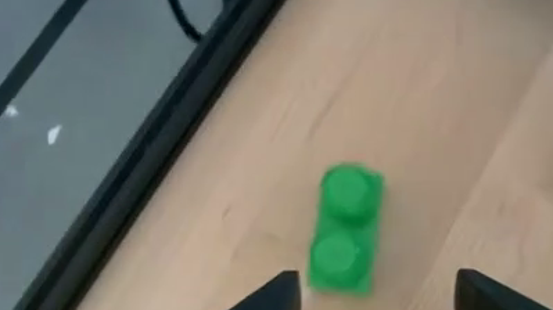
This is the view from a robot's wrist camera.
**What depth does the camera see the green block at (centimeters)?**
20.7 cm

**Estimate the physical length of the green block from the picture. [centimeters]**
5.9 cm

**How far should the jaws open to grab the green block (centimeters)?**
3.1 cm

